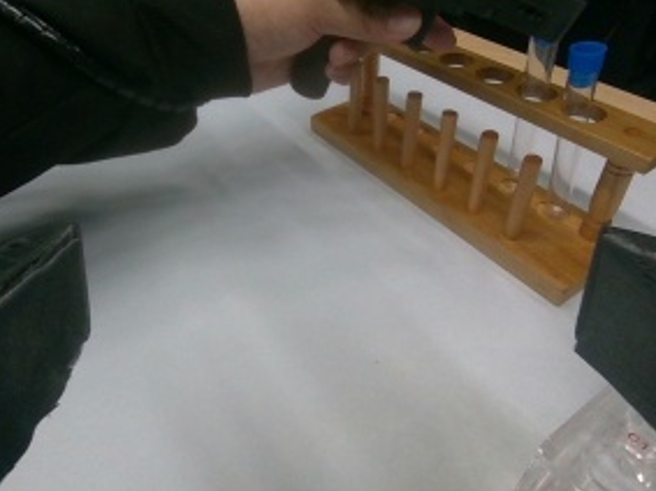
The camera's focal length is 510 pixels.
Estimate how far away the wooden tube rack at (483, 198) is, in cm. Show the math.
Actual size ≈ 18.5 cm
Edges: (381, 50), (613, 216)
Size in pixels = √((613 − 381)² + (216 − 50)²) = 285 px
Distance = focal length × actual size ÷ size in pixels = 510 × 18.5 ÷ 285 = 33.1 cm
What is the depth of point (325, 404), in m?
0.24
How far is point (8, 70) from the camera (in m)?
0.26
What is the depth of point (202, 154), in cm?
42.4
